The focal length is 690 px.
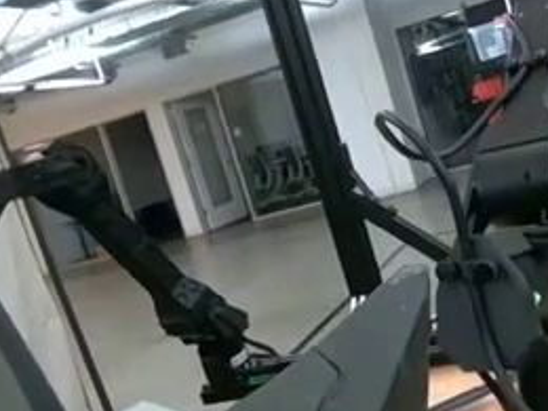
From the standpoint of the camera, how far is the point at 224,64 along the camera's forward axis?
4998mm

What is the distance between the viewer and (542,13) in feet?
1.635

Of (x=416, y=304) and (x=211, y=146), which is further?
(x=211, y=146)

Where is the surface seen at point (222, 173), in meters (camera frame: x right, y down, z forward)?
(-0.341, -0.235, 5.116)

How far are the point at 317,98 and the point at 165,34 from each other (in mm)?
4469

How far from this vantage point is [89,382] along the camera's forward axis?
2.812 metres

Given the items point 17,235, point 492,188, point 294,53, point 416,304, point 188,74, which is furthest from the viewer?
point 188,74

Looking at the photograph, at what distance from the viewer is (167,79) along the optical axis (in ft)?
16.782

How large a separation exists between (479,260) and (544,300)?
44 millimetres

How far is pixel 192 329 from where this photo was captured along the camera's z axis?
3.143ft

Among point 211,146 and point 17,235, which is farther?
point 211,146

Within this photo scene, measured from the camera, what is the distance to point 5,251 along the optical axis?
8.768ft

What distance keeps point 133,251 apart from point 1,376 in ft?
2.012

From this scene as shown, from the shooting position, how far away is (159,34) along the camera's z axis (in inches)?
200.41

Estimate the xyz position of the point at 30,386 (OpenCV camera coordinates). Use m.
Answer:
(-0.435, 0.333, 1.402)

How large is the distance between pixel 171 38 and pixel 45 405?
13.107ft

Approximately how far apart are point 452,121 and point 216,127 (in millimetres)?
1710

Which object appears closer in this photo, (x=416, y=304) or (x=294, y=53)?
(x=416, y=304)

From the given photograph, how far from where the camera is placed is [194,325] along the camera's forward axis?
95.5 centimetres

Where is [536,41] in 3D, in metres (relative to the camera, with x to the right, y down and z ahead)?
(0.199, -0.126, 0.487)

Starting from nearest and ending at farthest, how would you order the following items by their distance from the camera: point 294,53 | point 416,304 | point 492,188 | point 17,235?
1. point 416,304
2. point 492,188
3. point 294,53
4. point 17,235

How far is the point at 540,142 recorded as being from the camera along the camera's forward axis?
1.380 ft

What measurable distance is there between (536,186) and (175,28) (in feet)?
16.046
